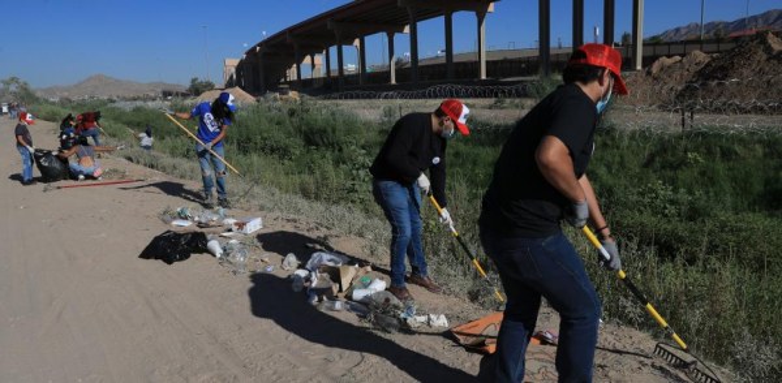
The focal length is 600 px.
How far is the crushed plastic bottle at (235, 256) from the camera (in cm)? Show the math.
Edges: (236, 239), (236, 274)
Physical span ≈ 35.7 cm
Span in pixels = 274 - 239 = 35 px
Depth = focal length * physical span / span in pixels = 600 * 35.7 / 35 = 612.0 cm
